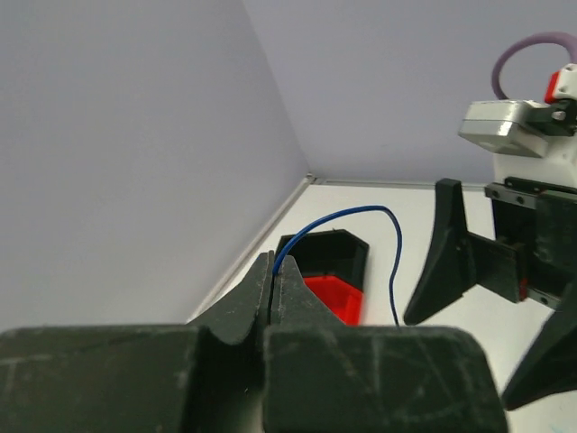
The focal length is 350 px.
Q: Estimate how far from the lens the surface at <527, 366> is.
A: Close to 7.9in.
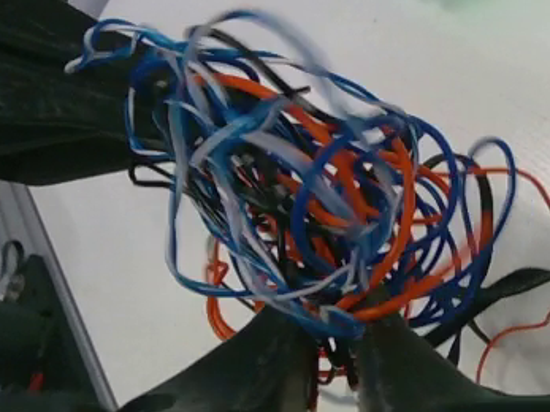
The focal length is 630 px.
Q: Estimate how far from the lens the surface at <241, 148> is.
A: Close to 4.9in.
